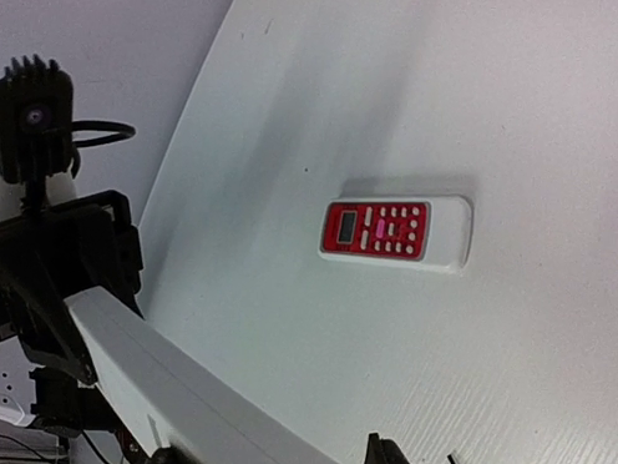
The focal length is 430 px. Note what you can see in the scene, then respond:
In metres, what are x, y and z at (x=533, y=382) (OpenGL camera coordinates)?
(0.145, -0.093, -0.236)

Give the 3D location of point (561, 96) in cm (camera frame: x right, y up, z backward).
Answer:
(18.4, 9.9, -26.6)

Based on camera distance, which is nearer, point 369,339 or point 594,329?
point 594,329

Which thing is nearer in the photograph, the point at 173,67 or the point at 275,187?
the point at 275,187

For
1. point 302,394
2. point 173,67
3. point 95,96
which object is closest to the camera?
point 302,394

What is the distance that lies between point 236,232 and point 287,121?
0.138 meters

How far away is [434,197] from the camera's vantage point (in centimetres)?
30.6

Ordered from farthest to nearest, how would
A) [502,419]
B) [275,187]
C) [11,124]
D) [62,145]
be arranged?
[275,187]
[502,419]
[62,145]
[11,124]

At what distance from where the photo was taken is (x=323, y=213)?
1.307 ft

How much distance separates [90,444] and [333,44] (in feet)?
2.226

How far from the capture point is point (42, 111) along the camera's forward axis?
5.94 inches

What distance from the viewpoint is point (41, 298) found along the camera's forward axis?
14.6cm

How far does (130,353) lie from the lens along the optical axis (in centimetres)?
11.3

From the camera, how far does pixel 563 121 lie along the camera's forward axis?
0.858 feet

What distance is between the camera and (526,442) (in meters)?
0.227

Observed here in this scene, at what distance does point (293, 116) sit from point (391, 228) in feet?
0.671

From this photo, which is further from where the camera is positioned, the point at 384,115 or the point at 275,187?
the point at 275,187

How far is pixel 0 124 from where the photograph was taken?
0.458 ft

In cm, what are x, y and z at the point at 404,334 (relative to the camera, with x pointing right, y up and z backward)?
(7.2, -7.6, -31.0)

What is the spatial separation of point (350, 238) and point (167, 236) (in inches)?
13.37

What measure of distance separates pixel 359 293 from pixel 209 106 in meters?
0.392

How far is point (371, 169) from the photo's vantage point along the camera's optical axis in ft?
1.215

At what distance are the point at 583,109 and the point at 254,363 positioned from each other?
0.364m
